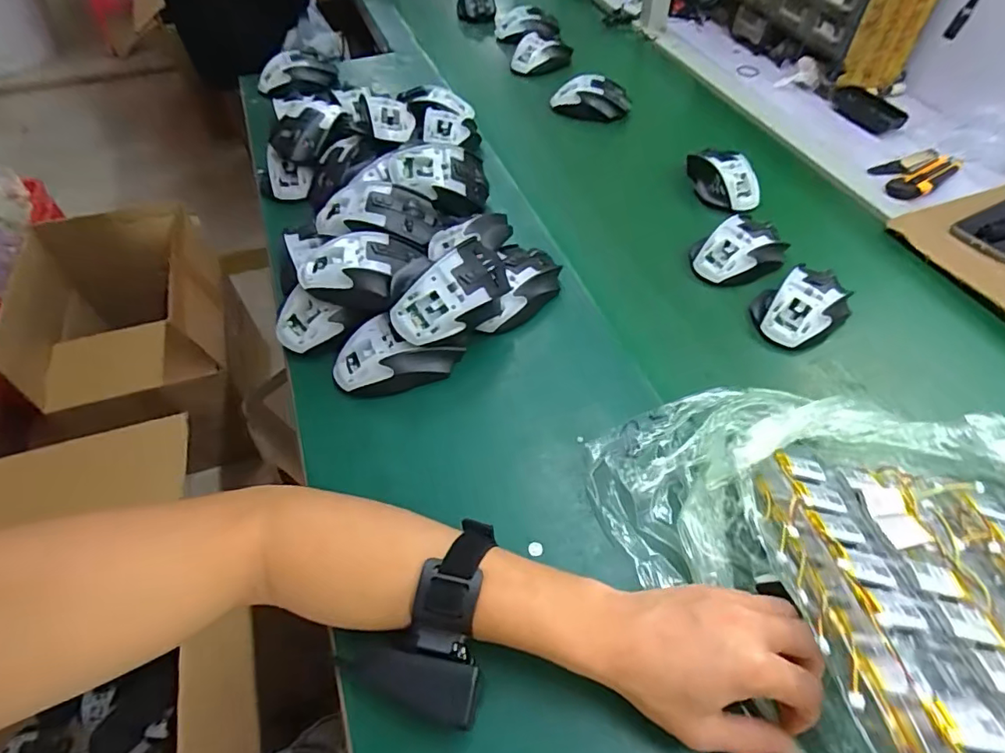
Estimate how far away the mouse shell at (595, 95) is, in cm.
80.3
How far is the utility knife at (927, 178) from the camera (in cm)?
70.0
